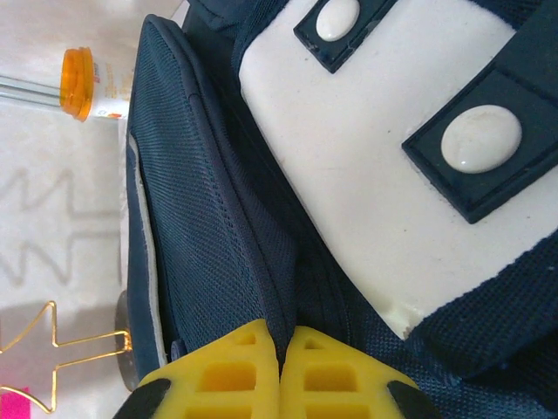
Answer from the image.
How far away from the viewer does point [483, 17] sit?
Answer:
7.3 cm
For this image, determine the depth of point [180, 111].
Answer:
13.4 cm
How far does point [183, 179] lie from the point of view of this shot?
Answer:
13.5 cm
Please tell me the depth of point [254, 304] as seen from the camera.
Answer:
9.4 cm
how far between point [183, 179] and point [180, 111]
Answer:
2.7 cm
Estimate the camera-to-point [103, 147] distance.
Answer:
71.4 cm
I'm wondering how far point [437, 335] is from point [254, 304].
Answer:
4.6 cm
